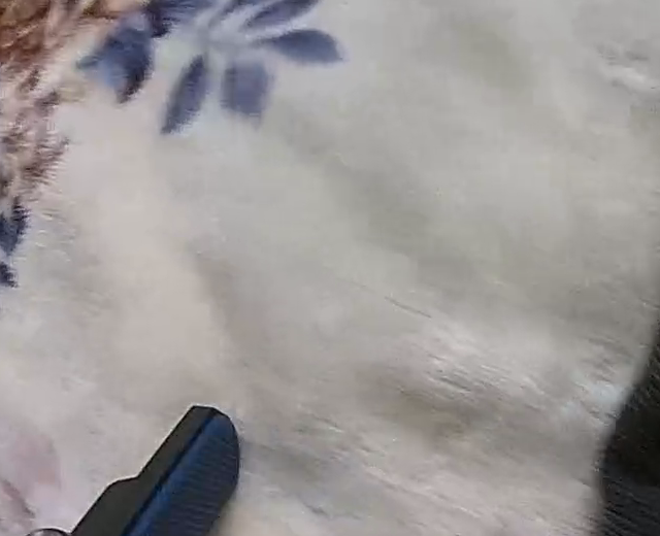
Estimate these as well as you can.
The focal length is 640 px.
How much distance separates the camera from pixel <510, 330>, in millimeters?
Looks like 109 millimeters.
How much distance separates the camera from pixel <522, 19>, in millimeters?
Looks like 127 millimeters.
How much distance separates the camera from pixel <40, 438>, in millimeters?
Looks like 132 millimeters.
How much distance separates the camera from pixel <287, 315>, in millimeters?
Looks like 122 millimeters.
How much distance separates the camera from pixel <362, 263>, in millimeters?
Looks like 121 millimeters.
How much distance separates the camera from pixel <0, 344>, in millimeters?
Looks like 143 millimeters.
